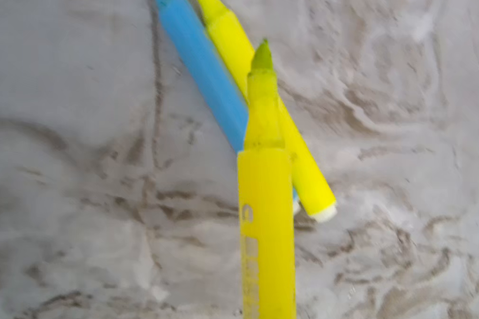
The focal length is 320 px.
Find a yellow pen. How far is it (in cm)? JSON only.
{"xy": [263, 160], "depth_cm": 8.2}
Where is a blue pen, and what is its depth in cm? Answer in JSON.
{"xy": [184, 28], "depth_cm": 13.2}
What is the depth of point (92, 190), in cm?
12.9
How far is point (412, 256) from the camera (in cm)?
19.2
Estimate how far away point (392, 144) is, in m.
0.188
